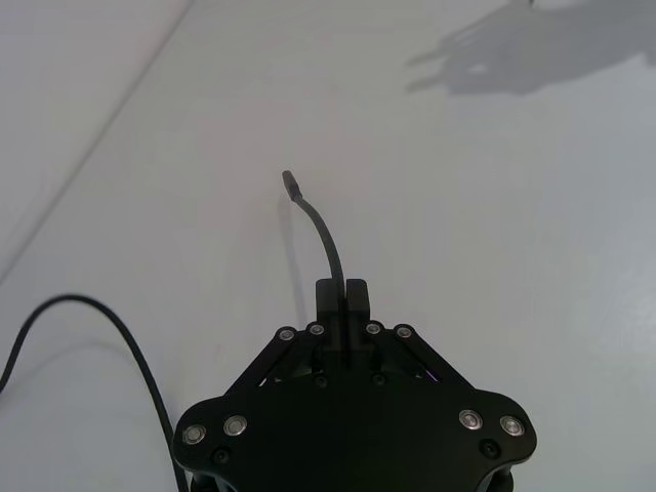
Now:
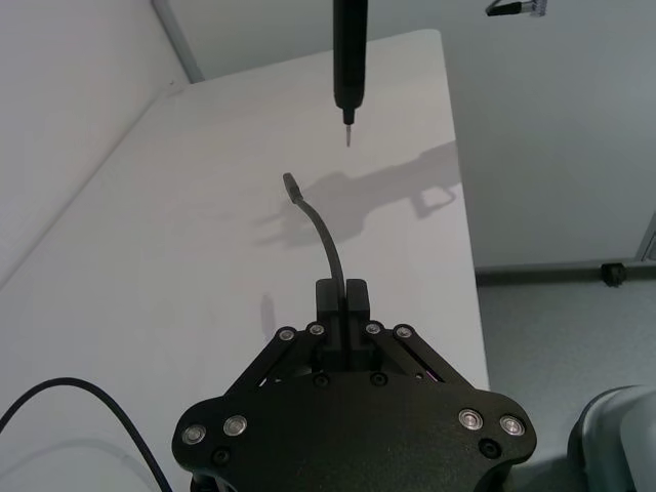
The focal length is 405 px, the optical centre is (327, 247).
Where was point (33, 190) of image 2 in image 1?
[115, 44]
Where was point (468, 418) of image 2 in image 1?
on the gripper
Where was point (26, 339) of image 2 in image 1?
[119, 210]
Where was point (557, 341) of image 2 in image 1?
out of view
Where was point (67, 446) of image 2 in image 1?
[163, 324]
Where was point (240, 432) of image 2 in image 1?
on the gripper
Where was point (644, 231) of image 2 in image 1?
out of view
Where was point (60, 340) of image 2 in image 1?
[151, 214]
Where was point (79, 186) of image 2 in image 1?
[161, 41]
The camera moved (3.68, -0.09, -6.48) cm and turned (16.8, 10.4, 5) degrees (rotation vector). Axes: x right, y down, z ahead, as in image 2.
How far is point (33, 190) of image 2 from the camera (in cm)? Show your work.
Match in image 1: (115, 44)
Lens distortion: small
Without the rotation = (115, 44) rotated by (-16.8, -10.4, -5) degrees = (24, 184)
Shift in x = 24 - 33 = -9 px, too small to triangulate
Depth ~ 58.6 cm
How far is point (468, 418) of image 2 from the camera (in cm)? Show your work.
Match in image 1: it moves with the camera, so can't triangulate
Depth ~ 10.7 cm
